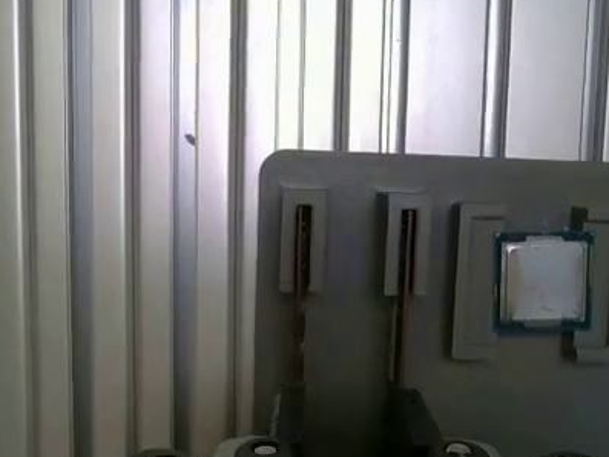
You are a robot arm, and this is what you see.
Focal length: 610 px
- How far off is the processor chip at pixel (545,282) from whoever took this picture?
A. 862mm B. 111mm C. 220mm D. 435mm
- C.
- How far from the camera would you say the surface at (3,381) is?
A. 42mm B. 237mm C. 75mm D. 133mm
- B.
- So how far away from us is the grey parts tray at pixel (350,195) in this picture?
A. 225mm B. 427mm
- A.
- How much distance separates the camera from the surface at (79,62)?
A. 113mm B. 231mm
- B.
- distance camera the surface at (347,101)
A. 496mm B. 233mm
- B.
- Depth to the surface at (149,167), please.
A. 233mm B. 423mm C. 768mm
- A.
- Tell me how far into the scene the surface at (131,256) sits, measured from the camera.
A. 236mm B. 82mm C. 139mm D. 400mm
- A.
- What is the depth value of the surface at (13,309)?
A. 235mm B. 125mm
- A.
